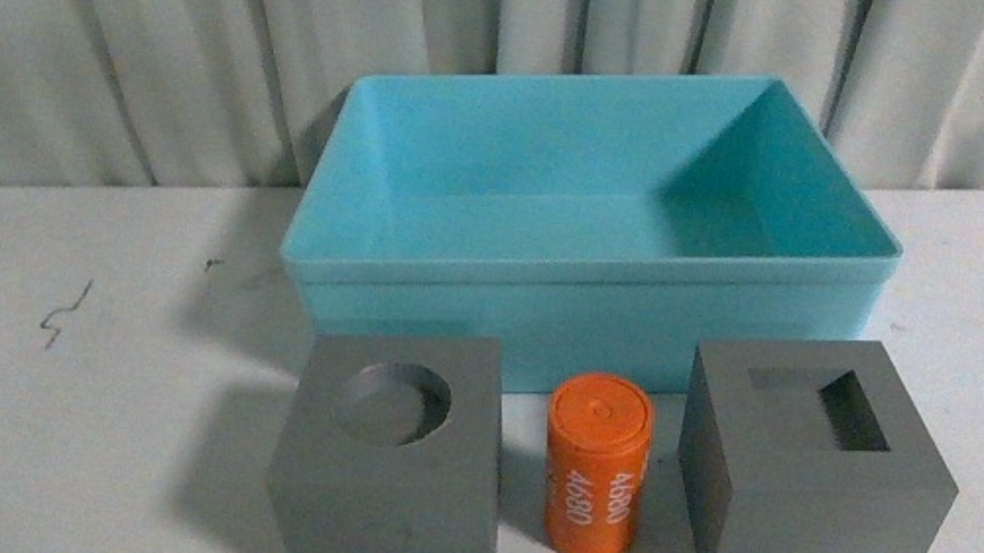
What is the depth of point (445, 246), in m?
0.546
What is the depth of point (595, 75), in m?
0.570
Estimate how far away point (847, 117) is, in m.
0.599
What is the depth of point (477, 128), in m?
0.579
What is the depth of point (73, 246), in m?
0.664
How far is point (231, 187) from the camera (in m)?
0.642
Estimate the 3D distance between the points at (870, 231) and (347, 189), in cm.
35.3
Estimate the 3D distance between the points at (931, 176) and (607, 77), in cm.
29.3
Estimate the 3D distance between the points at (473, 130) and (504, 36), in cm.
7.3
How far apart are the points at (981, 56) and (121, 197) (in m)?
0.680
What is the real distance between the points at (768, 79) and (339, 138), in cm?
33.0
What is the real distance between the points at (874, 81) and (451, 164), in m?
0.333
